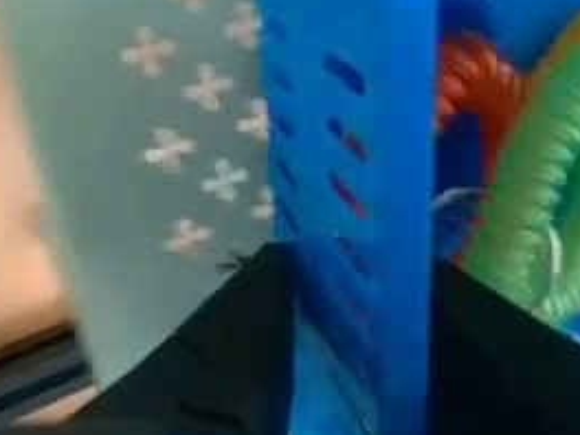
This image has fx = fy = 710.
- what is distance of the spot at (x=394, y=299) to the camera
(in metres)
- 0.076 metres
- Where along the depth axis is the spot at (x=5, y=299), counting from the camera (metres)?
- 0.263 metres
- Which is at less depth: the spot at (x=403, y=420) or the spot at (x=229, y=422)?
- the spot at (x=229, y=422)
